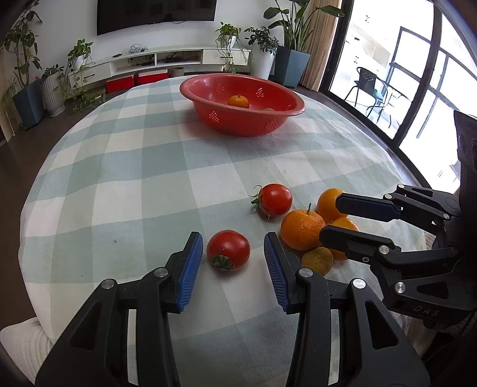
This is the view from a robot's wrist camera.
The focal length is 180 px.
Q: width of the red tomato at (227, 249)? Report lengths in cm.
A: 3.0 centimetres
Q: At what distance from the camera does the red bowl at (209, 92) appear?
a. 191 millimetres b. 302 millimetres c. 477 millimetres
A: b
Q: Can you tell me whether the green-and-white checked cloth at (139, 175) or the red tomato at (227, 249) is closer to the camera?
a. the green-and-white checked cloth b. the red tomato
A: b
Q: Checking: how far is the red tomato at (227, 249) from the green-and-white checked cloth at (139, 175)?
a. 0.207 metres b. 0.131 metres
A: b
